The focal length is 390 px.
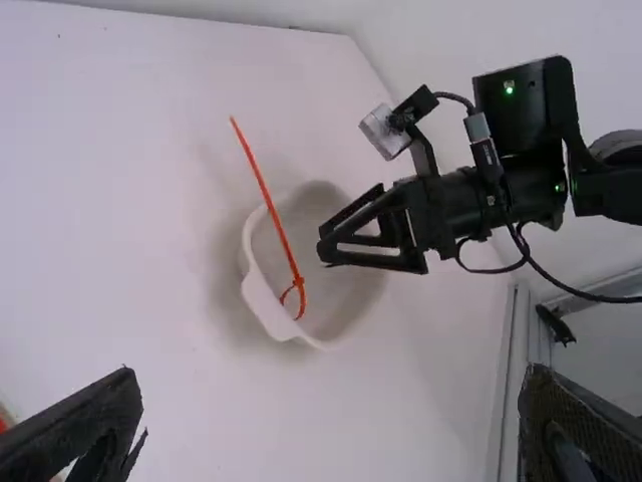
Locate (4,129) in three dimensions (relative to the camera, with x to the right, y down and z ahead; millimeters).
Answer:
(-220, -78, 263)

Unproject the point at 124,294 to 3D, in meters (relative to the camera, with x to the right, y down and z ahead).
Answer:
(-0.142, 0.035, 0.270)

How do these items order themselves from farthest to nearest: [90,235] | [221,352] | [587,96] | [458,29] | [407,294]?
[458,29]
[587,96]
[407,294]
[221,352]
[90,235]

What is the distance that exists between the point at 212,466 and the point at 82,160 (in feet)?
0.79

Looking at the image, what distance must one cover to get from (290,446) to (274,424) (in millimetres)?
22

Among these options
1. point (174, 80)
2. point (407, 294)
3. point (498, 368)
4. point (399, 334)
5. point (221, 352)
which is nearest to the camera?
point (221, 352)

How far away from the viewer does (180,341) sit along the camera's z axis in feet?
0.93

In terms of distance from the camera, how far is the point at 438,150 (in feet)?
3.02

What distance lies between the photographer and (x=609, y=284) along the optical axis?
82.9cm

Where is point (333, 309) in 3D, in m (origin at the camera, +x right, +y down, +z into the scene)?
(0.004, 0.068, 0.412)

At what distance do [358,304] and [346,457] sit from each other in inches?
5.68

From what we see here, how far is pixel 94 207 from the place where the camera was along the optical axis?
11.14 inches

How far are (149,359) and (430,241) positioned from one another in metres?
0.21

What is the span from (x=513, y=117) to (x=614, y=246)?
71.7 centimetres

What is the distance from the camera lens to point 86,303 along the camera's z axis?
0.25 m

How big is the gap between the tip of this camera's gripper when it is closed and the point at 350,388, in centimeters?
31.1

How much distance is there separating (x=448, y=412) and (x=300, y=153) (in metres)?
0.38

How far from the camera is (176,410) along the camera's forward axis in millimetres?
260

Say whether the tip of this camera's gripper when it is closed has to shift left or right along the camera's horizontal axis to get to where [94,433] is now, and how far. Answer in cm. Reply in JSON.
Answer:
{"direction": "left", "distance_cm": 4.6}

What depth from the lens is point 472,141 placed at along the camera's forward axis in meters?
0.29

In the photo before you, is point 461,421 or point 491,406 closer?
point 461,421

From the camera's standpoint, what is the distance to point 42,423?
0.07 meters

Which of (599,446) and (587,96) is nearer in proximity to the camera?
(599,446)

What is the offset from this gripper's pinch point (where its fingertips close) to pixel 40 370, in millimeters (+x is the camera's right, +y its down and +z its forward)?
(-163, 36, 123)

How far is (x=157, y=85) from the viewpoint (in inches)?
15.17

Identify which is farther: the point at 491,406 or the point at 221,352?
the point at 491,406

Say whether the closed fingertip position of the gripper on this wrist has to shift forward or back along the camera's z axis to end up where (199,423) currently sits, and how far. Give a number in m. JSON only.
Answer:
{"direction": "forward", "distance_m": 0.172}
